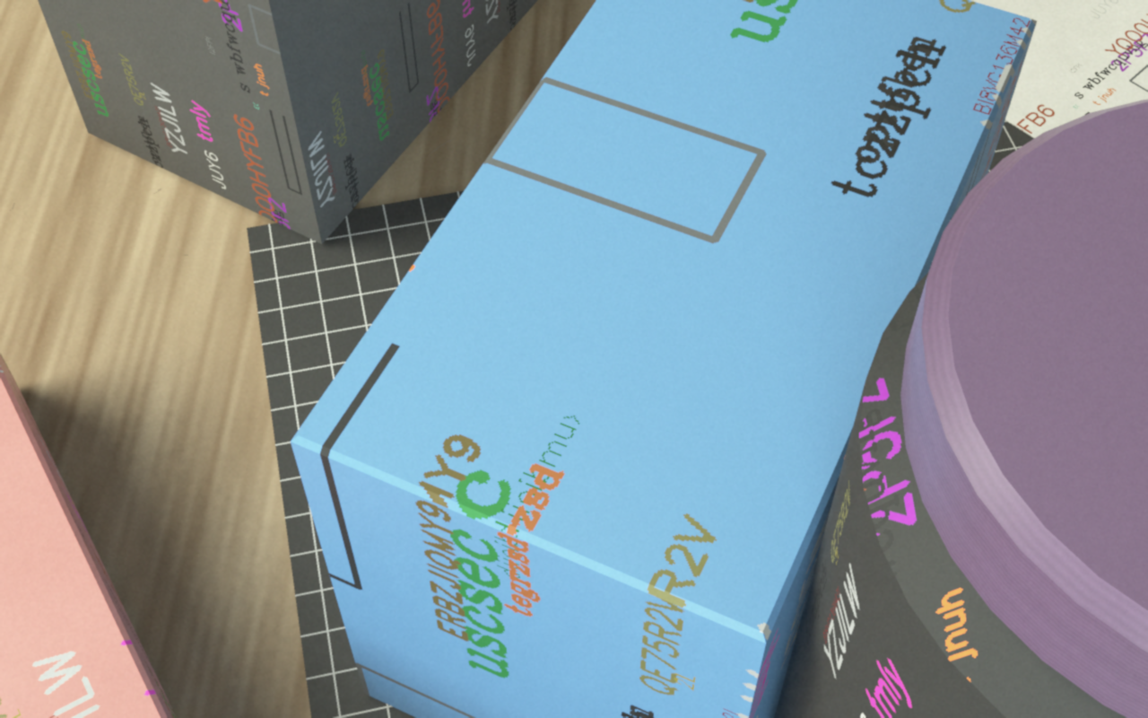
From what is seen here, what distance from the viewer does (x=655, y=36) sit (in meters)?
0.230

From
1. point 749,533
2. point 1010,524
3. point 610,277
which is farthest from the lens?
point 610,277

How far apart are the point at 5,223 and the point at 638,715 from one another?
7.31 inches

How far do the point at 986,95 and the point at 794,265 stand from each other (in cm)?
4.5

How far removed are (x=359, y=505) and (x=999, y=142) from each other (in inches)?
7.54

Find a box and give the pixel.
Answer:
(647, 355)

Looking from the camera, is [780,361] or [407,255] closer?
[780,361]

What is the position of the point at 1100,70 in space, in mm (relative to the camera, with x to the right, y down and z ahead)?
(119, -65, 339)

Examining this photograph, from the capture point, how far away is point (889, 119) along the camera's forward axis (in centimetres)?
21.9

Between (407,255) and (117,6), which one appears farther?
(407,255)

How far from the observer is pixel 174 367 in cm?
29.4

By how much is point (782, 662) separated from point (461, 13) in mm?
167

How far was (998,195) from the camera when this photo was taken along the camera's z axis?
0.143 m

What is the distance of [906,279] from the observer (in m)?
0.202

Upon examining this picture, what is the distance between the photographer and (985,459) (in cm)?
12.7

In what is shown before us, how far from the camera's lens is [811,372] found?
0.633 feet

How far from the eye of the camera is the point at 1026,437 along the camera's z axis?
12.7 centimetres

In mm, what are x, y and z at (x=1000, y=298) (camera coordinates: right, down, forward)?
(39, -5, 136)
